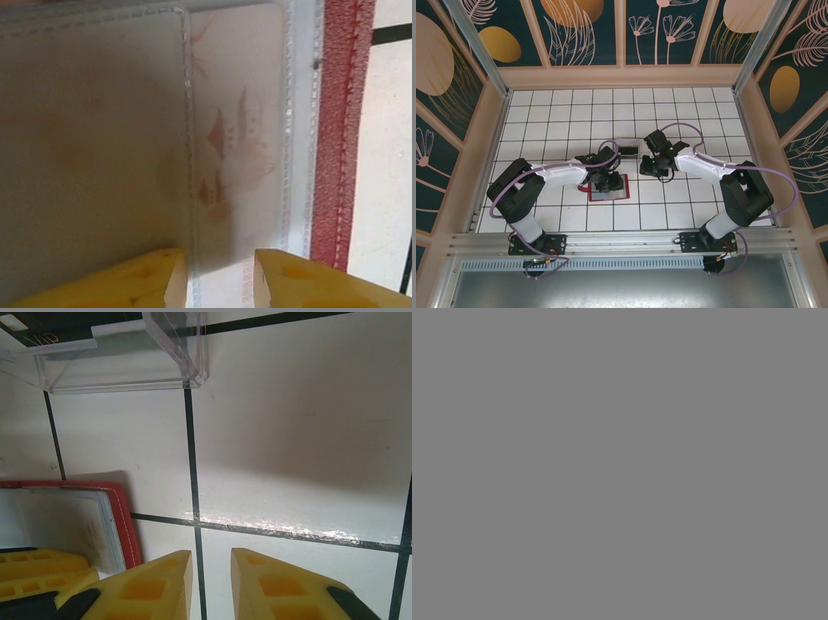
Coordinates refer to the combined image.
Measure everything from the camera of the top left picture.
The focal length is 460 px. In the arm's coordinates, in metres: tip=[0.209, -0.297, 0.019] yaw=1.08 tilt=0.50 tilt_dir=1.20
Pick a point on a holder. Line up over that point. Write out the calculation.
Holder: pixel (358, 53)
Going straight down, the gripper lands at: (212, 263)
Offset right in the picture ≈ 0.036 m
Offset up in the picture ≈ 0.039 m
Picture right, in the arm's axes = (cos(yaw), sin(yaw)) = (cos(1.08), sin(1.08)) = (0.471, 0.882)
Picture up, in the arm's axes = (-sin(yaw), cos(yaw)) = (-0.882, 0.471)
Move = offset right × picture right + offset up × picture up = 0.036 × (0.471, 0.882) + 0.039 × (-0.882, 0.471) = (-0.017, 0.050) m
Target = tip + move = (0.209, -0.297) + (-0.017, 0.050) = (0.192, -0.247) m
Length of the move = √((-0.017)² + 0.050²) = 0.053 m
Lined up already (within 0.02 m)? 0.053 ≥ 0.02, so no
